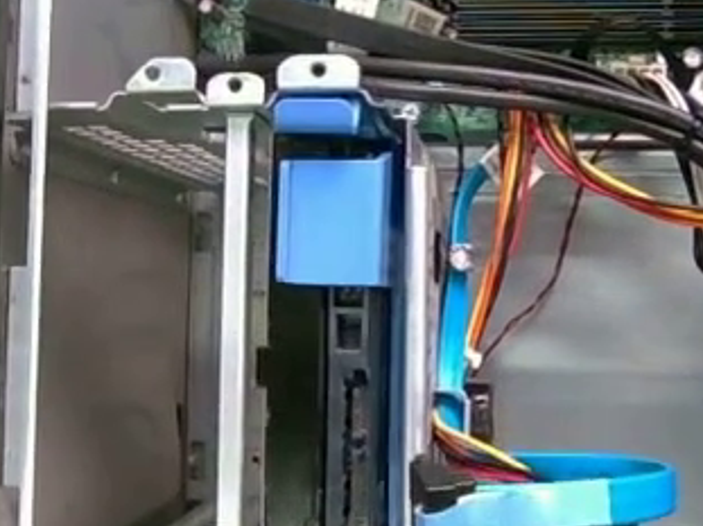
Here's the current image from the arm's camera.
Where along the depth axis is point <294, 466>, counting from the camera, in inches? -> approx. 7.4 in
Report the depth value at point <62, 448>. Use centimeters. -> approx. 23.9 cm
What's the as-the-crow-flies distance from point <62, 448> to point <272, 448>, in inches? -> approx. 3.1 in
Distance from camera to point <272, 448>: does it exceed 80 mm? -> yep
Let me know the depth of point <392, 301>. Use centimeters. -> approx. 19.5 cm
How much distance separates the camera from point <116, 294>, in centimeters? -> approx. 28.0 cm
